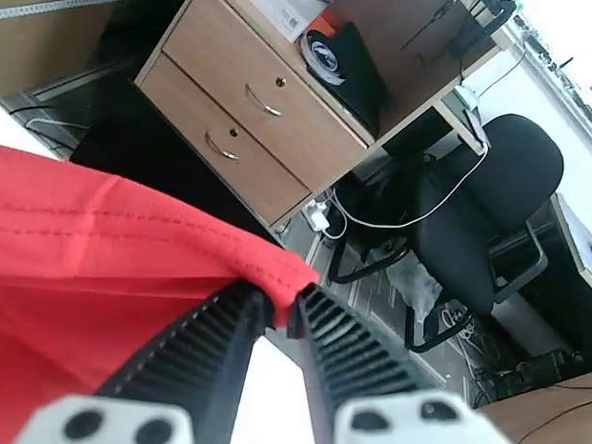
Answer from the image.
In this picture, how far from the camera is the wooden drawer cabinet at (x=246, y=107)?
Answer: approximately 1109 mm
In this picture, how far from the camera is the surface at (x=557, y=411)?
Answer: approximately 1523 mm
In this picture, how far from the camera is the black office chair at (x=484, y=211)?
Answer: approximately 1787 mm
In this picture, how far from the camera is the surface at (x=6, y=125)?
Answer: approximately 284 mm
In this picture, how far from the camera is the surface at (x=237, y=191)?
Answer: approximately 1258 mm
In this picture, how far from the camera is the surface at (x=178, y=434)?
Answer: approximately 71 mm
